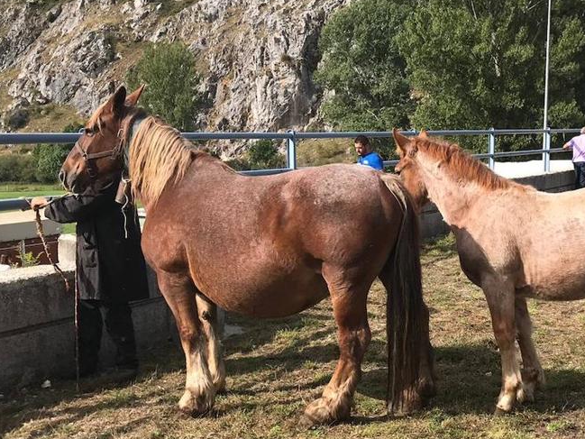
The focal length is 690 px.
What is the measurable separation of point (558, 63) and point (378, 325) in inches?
1096

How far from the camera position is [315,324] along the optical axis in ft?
21.6

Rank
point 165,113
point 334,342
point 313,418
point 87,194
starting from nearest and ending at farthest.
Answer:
point 313,418 → point 87,194 → point 334,342 → point 165,113

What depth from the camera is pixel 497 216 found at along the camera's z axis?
4308 mm

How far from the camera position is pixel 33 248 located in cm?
1073

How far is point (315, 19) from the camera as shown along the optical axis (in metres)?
80.4

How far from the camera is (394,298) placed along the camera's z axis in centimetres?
414

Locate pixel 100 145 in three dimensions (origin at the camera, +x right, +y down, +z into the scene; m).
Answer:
(-1.26, -0.49, 4.79)

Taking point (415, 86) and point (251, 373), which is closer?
point (251, 373)

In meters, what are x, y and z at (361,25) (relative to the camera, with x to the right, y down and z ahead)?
(6.00, -16.71, 60.06)

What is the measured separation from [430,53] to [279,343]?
29.3 meters

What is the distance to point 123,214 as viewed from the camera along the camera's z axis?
5237 mm

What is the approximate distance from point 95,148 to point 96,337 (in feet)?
4.88

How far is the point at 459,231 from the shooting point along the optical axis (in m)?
4.41

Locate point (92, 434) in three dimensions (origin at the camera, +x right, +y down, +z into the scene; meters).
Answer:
(-1.19, 1.29, 4.26)

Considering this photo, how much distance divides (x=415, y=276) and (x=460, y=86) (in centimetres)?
3053

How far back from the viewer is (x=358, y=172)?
4066 millimetres

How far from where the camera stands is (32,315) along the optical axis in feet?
17.2

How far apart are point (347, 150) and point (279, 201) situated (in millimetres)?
53853

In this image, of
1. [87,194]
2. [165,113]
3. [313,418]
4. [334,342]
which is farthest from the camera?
[165,113]

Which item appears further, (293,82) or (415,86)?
(293,82)

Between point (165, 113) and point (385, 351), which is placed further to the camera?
point (165, 113)

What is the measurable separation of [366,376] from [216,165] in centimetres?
192
